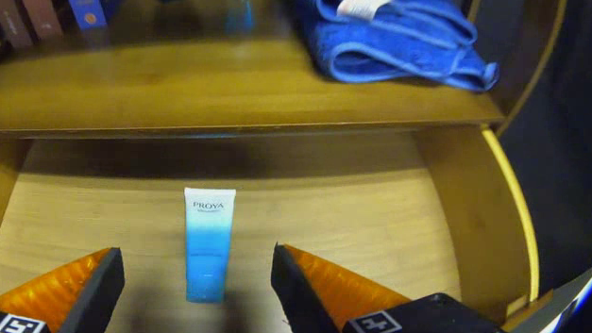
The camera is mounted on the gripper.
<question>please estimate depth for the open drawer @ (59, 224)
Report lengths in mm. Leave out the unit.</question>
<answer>228</answer>
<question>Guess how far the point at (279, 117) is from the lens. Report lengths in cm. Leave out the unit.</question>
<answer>20.4</answer>
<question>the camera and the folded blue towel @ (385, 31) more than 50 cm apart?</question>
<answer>nope</answer>
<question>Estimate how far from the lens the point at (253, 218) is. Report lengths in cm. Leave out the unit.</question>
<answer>27.1</answer>
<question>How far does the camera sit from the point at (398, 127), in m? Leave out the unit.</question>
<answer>0.218</answer>
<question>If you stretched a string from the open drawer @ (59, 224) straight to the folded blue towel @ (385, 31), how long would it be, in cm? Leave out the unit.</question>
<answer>35.1</answer>
